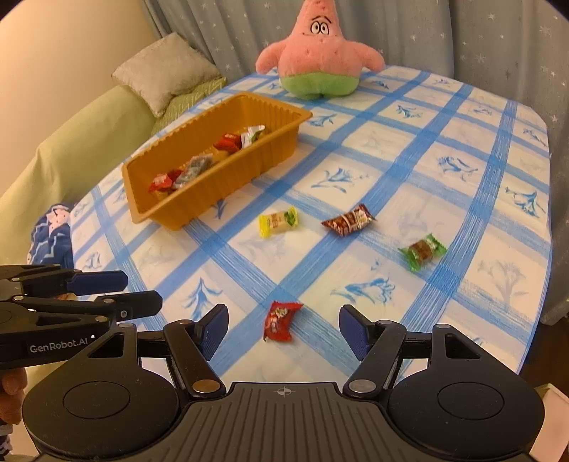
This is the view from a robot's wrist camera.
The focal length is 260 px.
Which has the larger distance to the camera, the spot at pixel (117, 139) or the spot at pixel (325, 266)? Answer in JSON.
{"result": "spot at pixel (117, 139)"}
The yellow candy @ (278, 222) or the bright red candy @ (281, 321), which one's closer? Answer in JSON.
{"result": "bright red candy"}
Which is farther out, the orange tray @ (221, 181) or the green candy @ (422, 251)? Answer in JSON.
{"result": "orange tray"}
In this picture, how far from the camera is the pink star plush @ (320, 53) in cm? Answer in JSON.
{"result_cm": 37.6}
Depth reading at the spot at pixel (408, 310) in cm? Answer in JSON.
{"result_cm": 20.9}
Tell me: the spot at pixel (192, 353) or the spot at pixel (311, 257), which is nearer the camera? Answer in JSON.
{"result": "spot at pixel (192, 353)"}
For my depth test, please say which of the dark red candy @ (349, 219) and the spot at pixel (110, 263) is the farther object. Answer in JSON.
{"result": "spot at pixel (110, 263)"}
